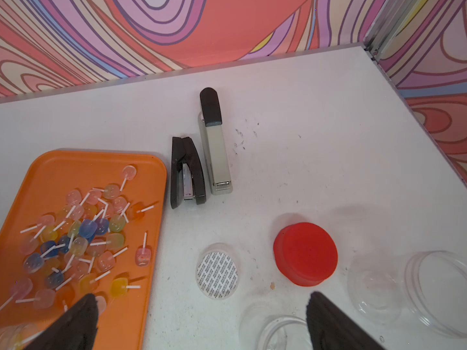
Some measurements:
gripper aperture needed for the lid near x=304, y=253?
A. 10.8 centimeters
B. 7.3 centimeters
B.
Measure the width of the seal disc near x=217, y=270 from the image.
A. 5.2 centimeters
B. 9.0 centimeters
A.
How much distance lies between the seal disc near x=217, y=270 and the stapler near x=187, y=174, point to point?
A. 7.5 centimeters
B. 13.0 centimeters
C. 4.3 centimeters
B.
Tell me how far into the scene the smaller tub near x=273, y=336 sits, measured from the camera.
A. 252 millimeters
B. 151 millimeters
A.
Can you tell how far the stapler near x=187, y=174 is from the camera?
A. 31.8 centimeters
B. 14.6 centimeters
A.
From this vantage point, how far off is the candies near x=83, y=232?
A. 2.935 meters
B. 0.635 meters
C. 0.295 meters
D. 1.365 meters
C.
